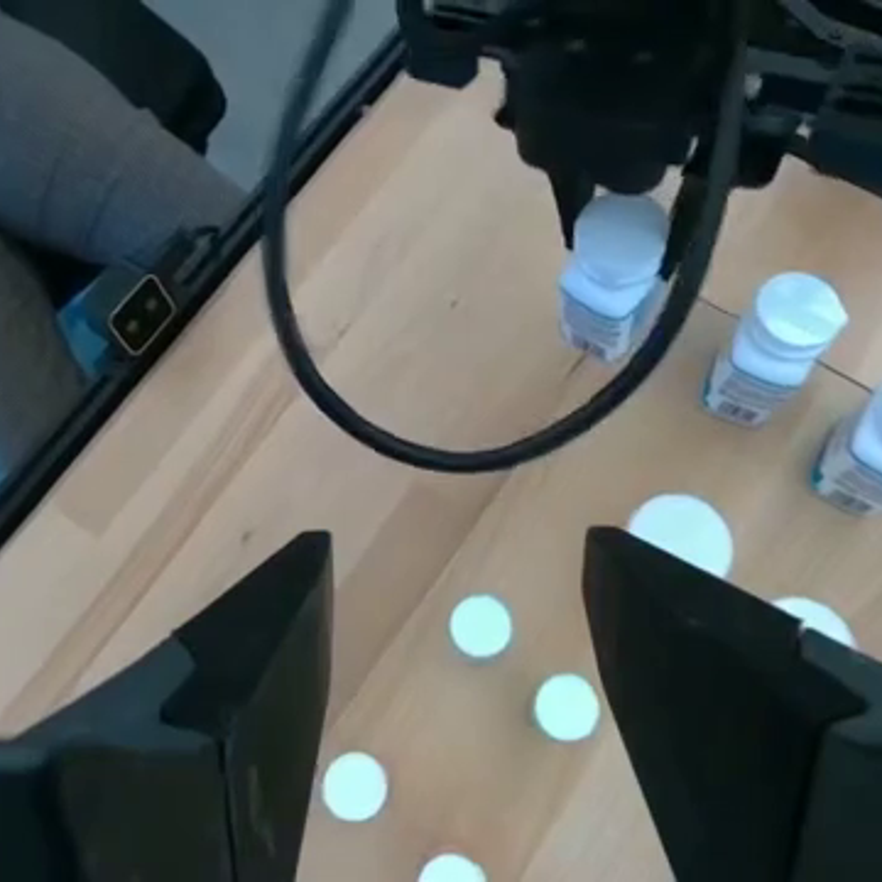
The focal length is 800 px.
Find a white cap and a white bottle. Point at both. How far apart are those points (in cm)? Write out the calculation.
White cap: pixel (674, 523), depth ≈ 34.6 cm
White bottle: pixel (790, 329), depth ≈ 35.4 cm
Offset across the image ≈ 10.2 cm
Depth offset = 35.4 − 34.6 = 0.8 cm
Total distance = √(offset across the image² + depth offset²) = √(10.2² + 0.8²) = 10.2 cm
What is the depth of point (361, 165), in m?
0.57
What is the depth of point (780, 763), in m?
0.07
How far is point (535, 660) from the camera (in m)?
0.40
